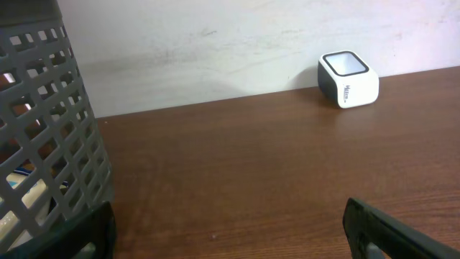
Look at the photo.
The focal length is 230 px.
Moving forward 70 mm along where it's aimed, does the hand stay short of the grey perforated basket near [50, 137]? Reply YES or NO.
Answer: YES
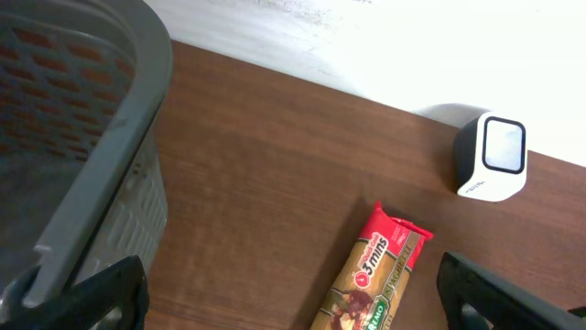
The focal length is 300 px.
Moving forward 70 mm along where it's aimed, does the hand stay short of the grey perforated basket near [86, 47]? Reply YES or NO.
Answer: YES
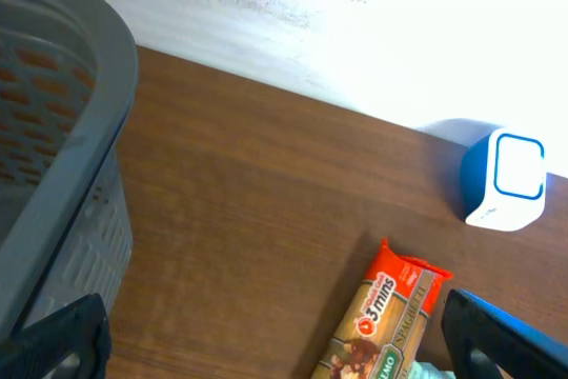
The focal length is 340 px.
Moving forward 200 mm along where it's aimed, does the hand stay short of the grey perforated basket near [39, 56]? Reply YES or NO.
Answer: NO
